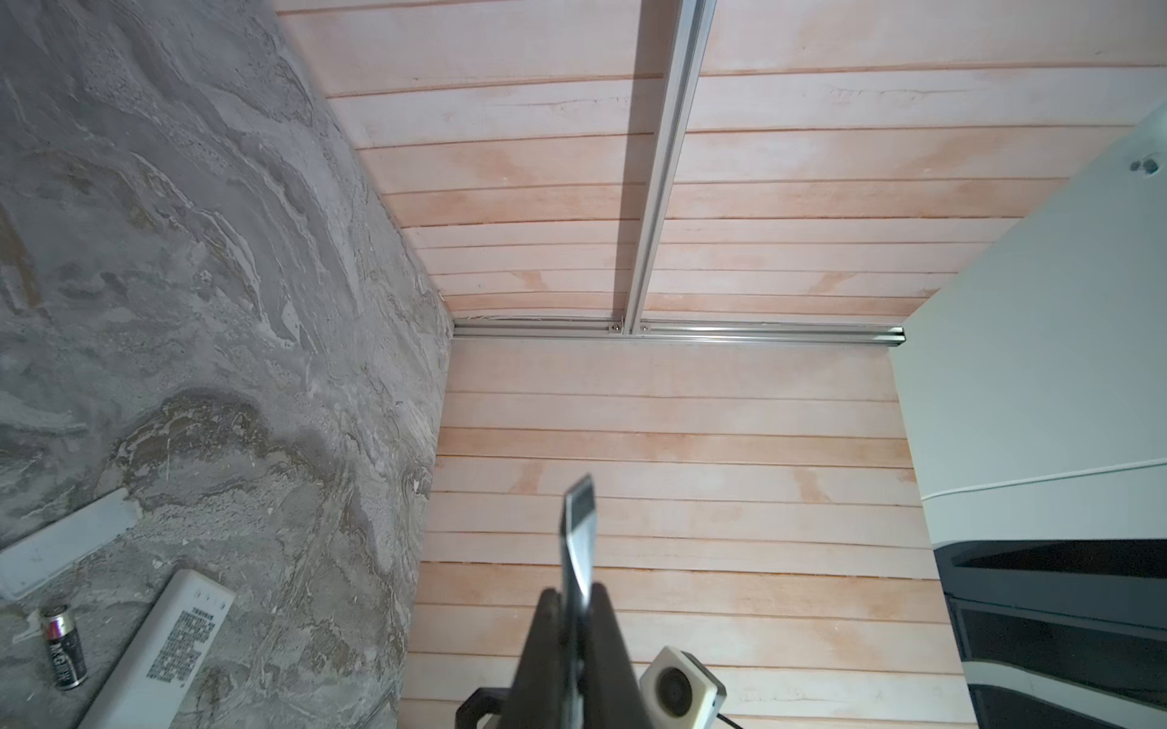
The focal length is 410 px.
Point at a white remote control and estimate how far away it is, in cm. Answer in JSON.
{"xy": [155, 672], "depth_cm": 25.0}
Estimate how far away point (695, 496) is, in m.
0.80
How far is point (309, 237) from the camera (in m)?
0.41
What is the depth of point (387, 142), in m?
0.51
